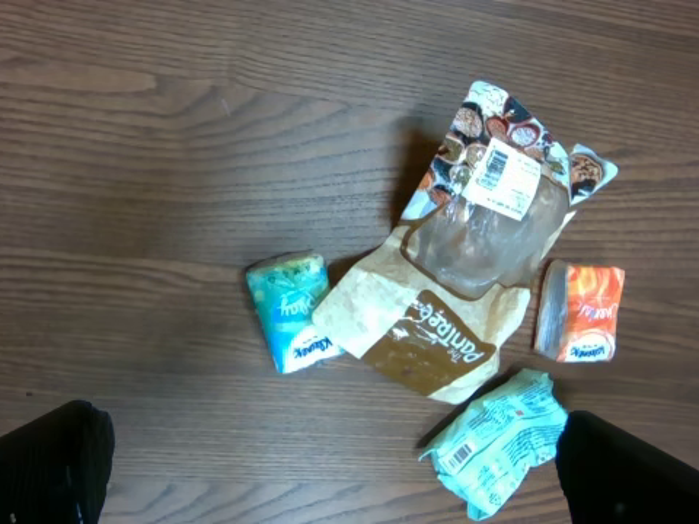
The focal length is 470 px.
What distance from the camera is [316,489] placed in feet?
1.181

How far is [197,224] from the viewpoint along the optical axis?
0.323 metres

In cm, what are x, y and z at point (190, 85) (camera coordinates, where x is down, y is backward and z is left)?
(-11.9, -31.4, 10.7)

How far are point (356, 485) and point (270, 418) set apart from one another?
89 millimetres

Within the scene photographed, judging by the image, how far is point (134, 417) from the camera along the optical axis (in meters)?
0.326

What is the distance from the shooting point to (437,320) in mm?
311

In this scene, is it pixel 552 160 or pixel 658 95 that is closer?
pixel 552 160

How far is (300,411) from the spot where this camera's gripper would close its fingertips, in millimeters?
269

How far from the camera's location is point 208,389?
33.5 cm

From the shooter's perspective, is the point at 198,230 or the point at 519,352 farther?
the point at 519,352

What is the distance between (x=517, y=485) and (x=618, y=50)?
1.153 ft

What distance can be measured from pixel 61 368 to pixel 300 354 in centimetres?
16.3

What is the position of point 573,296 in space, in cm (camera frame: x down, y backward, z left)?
(2.6, -35.9, -16.7)

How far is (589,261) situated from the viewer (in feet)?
1.284

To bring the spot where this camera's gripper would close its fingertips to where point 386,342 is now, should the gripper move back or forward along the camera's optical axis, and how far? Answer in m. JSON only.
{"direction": "forward", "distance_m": 0.215}

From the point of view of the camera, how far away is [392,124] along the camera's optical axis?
1.135 feet

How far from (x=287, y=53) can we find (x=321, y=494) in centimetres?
32.6

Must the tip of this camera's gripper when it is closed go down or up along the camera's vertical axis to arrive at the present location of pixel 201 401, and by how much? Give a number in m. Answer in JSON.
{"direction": "down", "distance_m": 0.066}

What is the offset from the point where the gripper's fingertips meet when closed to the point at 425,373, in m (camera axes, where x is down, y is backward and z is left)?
(0.042, -0.229, -0.056)

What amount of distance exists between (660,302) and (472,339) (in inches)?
8.11

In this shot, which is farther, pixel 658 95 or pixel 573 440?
pixel 658 95

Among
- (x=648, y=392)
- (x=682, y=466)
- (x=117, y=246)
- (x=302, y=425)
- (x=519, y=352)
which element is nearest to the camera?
(x=682, y=466)

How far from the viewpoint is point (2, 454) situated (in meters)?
0.067

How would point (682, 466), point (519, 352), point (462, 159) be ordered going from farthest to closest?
point (519, 352) → point (462, 159) → point (682, 466)

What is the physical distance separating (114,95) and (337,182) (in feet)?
0.522

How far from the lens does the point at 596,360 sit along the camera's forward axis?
0.367 m

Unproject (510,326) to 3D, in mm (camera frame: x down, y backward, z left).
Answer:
(45, -330, -111)
